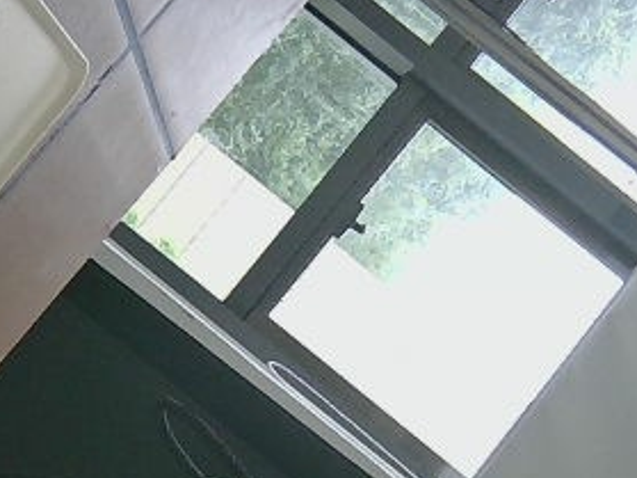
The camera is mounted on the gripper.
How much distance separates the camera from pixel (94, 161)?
112.0 centimeters

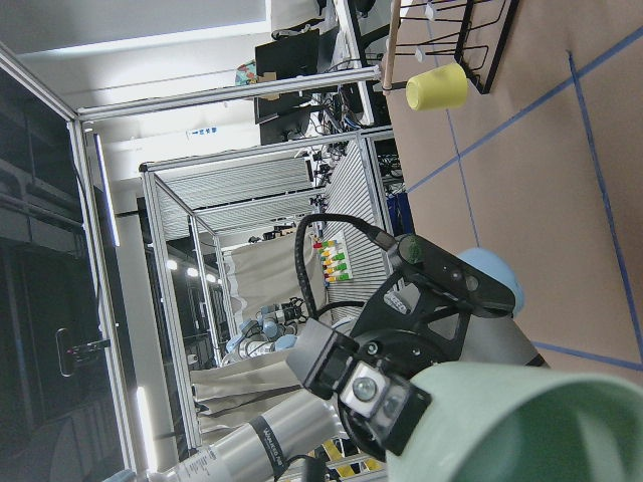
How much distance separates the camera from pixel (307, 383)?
21.8 centimeters

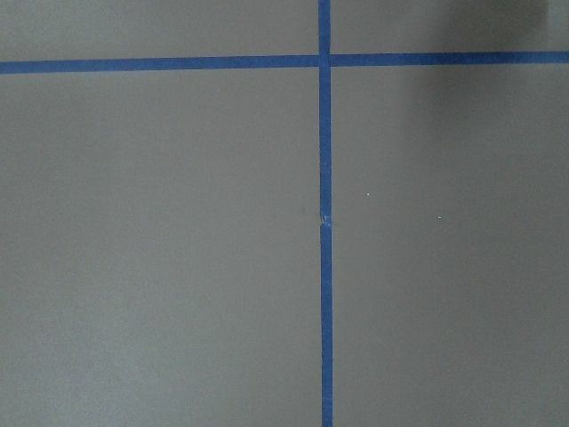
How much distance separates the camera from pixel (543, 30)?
34.7 centimeters

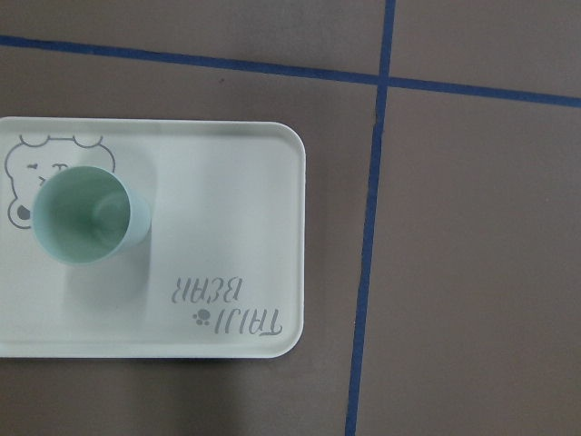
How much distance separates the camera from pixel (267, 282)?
40.3 centimeters

